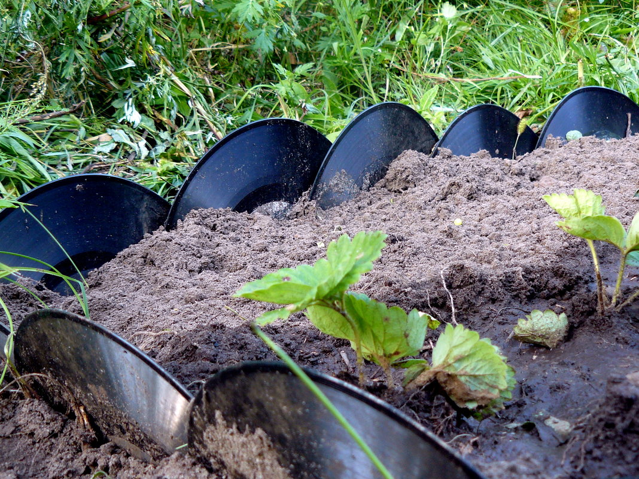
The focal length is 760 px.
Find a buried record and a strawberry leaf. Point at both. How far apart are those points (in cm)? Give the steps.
Buried record: pixel (103, 382), depth ≈ 78.1 cm
Strawberry leaf: pixel (469, 369), depth ≈ 69.1 cm
Gap in the image plane ≈ 36.0 cm
Depth gap = 78.1 - 69.1 = 9.0 cm
Total distance = √(gap in the image plane² + depth gap²) = √(36.0² + 9.0²) = 37.1 cm
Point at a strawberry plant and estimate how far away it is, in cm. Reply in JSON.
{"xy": [385, 325], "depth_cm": 69.9}
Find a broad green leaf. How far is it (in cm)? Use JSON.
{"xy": [318, 273], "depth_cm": 63.4}
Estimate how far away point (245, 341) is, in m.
0.930
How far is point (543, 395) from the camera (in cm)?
75.1
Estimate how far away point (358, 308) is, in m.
0.705
